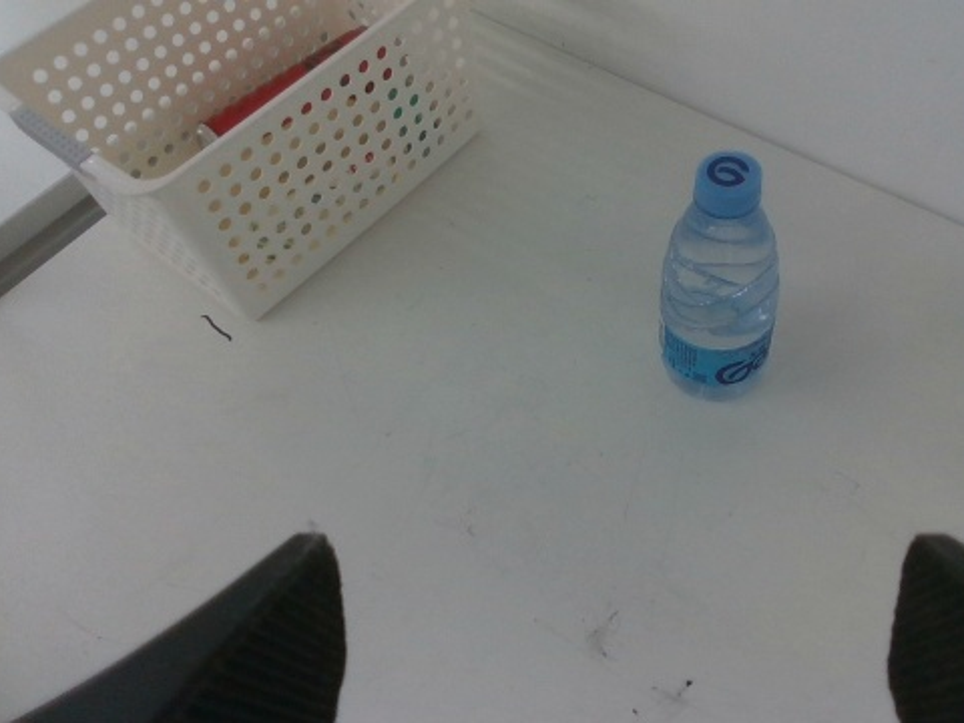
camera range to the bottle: 18 inches.
